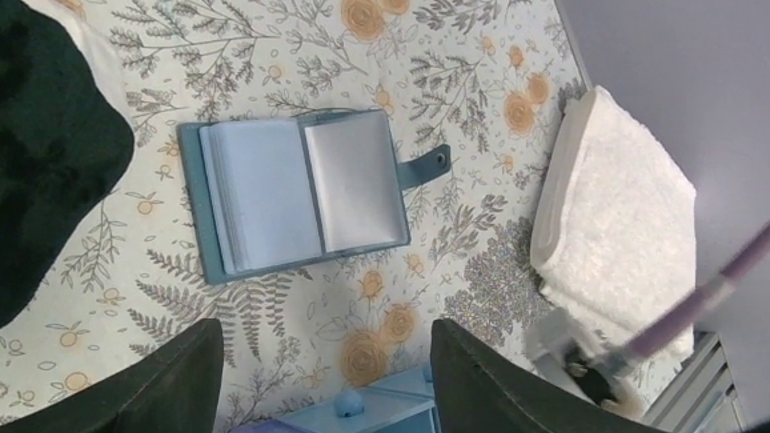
Question: What's the remaining forward stroke to the wallet at <303, 192>? In m, please.
Answer: 0.198

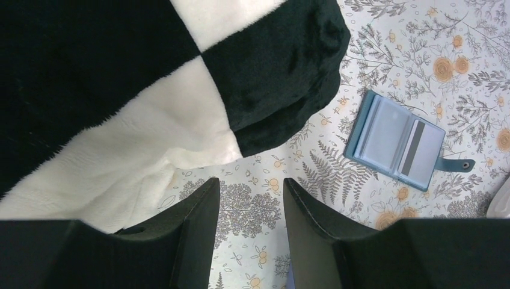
Question: What's the remaining forward stroke to the striped card at <421, 151>? In m, please.
Answer: 0.165

